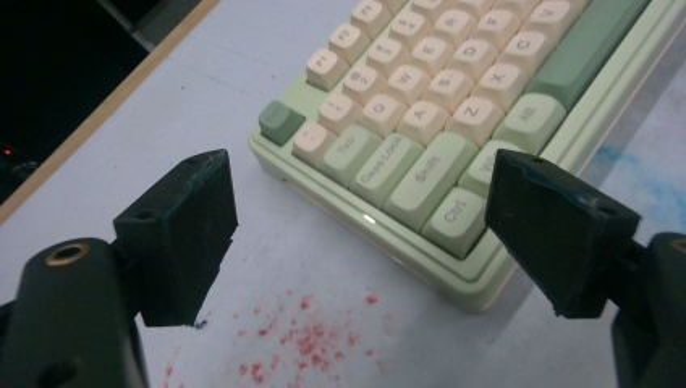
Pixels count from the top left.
Q: If you read the photo like a line of English text, does the Ctrl key at [455, 227] come after or before the middle?
A: After.
Q: If this picture were rotated 180 degrees, would the Ctrl key at [455, 227] end up to the left or right of the green key at [282, 120]?
A: Left.
